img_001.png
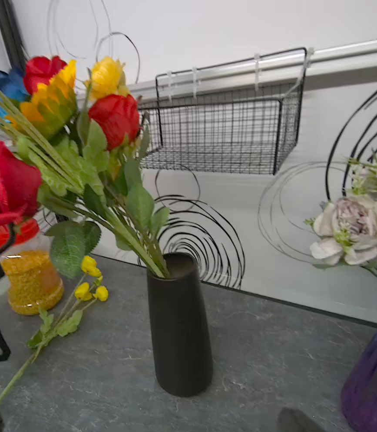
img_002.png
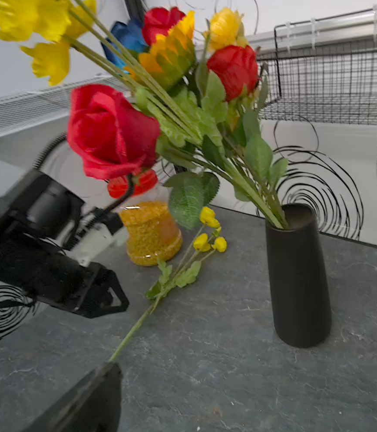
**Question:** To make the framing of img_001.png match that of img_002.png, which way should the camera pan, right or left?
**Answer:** Left.

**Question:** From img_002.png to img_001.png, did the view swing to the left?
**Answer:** No.

